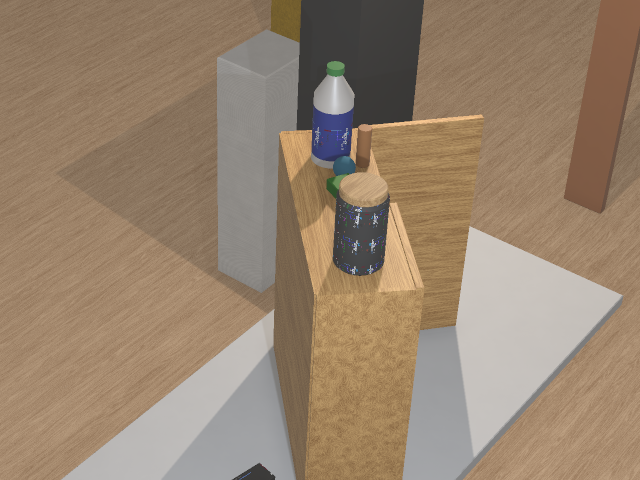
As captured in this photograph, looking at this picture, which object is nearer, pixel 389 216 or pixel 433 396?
pixel 389 216

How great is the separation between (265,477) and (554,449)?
5.046ft

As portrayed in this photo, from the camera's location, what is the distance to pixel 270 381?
2633 mm

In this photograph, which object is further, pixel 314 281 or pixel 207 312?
pixel 207 312

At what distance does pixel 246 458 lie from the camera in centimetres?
246.5

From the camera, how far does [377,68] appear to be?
3.484 metres

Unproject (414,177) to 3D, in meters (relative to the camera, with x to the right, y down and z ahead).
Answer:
(0.180, -0.119, 2.523)

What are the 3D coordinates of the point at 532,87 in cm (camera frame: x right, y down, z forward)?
(85.4, -61.3, 530.9)

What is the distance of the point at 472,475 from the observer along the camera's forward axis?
362.2 centimetres

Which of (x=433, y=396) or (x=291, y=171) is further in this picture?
(x=433, y=396)

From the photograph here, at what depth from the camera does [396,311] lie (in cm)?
208.4

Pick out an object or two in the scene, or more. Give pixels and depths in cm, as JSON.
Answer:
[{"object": "jar", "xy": [361, 224], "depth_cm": 201.7}, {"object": "ball", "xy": [344, 166], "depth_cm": 227.0}]

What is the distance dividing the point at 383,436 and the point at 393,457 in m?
0.058

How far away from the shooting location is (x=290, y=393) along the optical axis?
2448 millimetres

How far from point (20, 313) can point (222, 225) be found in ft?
2.231

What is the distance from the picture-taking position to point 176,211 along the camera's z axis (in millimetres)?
4537

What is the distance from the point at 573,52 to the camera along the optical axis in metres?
5.555

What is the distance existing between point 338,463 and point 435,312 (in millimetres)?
568
